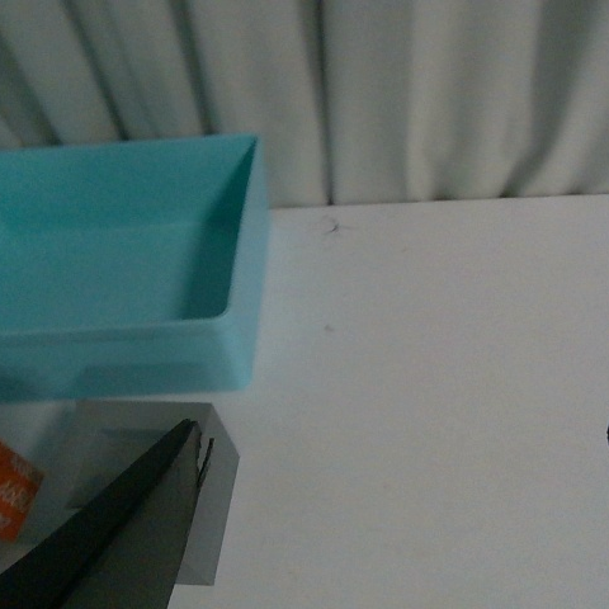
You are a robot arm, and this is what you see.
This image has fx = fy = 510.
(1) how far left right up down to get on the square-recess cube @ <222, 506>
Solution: 9.3 centimetres left, 22.6 centimetres down
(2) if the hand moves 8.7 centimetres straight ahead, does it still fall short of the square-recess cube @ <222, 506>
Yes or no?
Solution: Yes
